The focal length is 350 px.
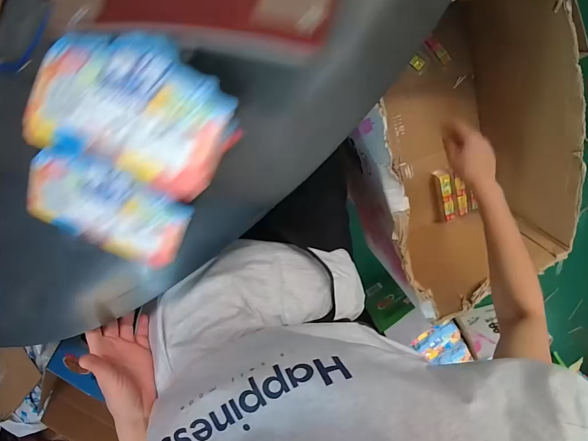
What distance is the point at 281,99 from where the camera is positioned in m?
0.252

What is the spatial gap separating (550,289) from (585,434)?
1.729 metres

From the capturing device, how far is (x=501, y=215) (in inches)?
16.69

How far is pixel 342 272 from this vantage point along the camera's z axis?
1.379 ft

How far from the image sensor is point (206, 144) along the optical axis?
0.738 feet

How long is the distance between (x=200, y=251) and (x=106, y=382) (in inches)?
6.87

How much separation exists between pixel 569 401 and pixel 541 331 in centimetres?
20.2

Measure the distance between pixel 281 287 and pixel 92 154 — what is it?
9.47 inches

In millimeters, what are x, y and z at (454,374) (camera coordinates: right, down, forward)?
(115, 113, 218)

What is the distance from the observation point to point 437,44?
634 mm

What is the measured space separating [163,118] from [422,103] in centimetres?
63.8

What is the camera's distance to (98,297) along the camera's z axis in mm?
292

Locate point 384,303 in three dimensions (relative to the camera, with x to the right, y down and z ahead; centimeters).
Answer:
(29.4, 27.4, 109.7)

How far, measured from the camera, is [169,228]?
0.271 metres

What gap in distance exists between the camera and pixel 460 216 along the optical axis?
2.564 ft

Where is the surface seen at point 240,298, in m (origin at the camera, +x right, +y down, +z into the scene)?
(-0.058, 0.080, 0.358)

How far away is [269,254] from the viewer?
401 mm

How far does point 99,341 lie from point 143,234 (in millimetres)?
163
